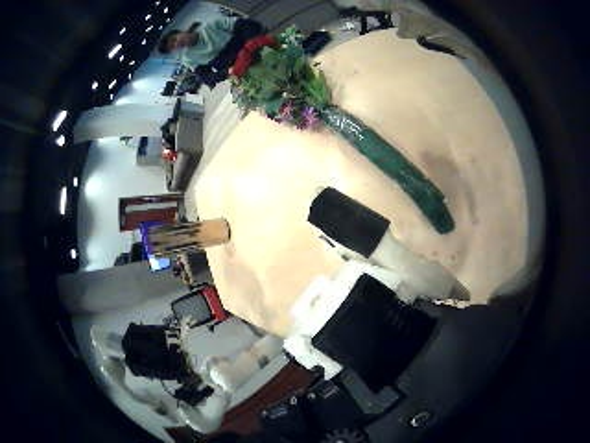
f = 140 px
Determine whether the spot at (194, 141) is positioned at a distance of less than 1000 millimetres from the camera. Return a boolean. False
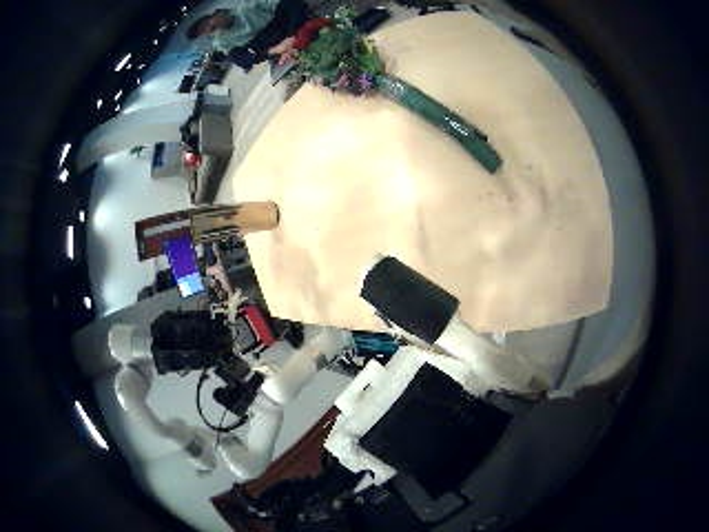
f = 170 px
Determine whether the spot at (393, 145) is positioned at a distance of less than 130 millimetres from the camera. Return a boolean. False
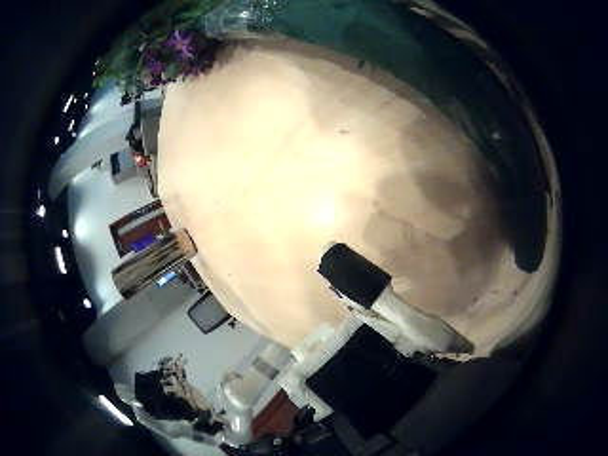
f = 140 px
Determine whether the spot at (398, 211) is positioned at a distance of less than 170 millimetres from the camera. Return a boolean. True
